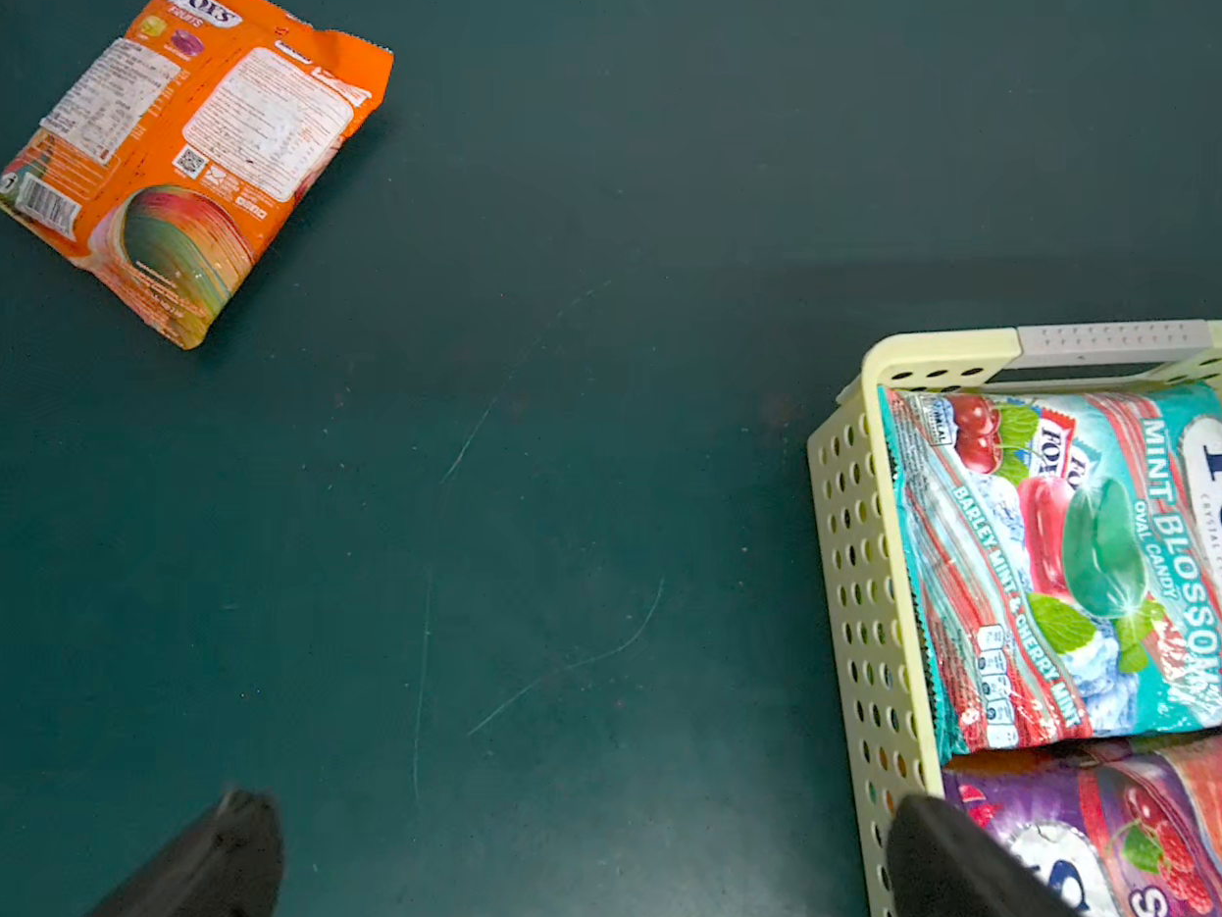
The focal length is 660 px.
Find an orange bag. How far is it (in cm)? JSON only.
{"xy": [160, 175], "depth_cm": 31.6}
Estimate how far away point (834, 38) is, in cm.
38.1
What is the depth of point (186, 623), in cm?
28.8
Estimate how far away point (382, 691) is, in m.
0.287
